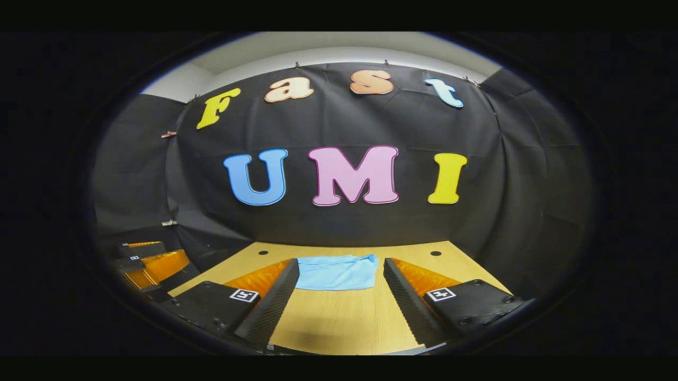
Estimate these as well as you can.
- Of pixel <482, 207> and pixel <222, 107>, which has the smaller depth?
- pixel <222, 107>
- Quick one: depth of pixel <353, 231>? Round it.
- 32 inches
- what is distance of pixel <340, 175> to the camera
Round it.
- 29 inches
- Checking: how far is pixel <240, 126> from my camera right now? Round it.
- 25 inches
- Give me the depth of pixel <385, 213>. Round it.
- 30 inches
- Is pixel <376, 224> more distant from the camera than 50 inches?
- no
